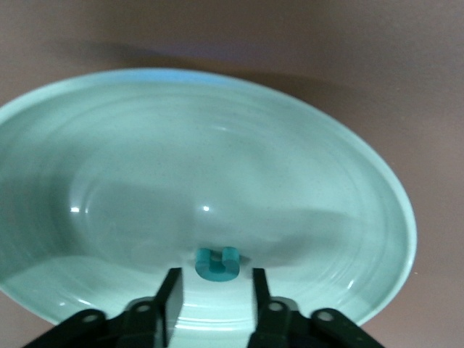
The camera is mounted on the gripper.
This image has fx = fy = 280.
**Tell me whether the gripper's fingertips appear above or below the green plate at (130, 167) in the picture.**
below

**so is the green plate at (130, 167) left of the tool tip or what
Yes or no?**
yes

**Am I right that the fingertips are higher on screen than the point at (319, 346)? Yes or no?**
yes

